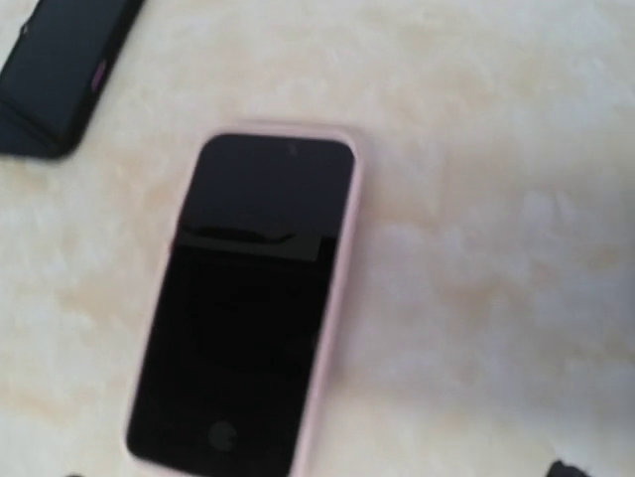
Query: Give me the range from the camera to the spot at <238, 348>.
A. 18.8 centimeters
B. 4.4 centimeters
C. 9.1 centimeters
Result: A
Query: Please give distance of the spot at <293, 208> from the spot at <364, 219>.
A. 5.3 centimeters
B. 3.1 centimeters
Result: B
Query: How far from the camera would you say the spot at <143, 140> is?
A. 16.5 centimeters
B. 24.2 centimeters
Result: B
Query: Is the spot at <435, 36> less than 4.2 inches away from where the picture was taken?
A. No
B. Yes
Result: A
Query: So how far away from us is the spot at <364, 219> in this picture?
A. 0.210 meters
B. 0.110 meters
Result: A
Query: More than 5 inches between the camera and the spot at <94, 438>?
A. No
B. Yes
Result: B
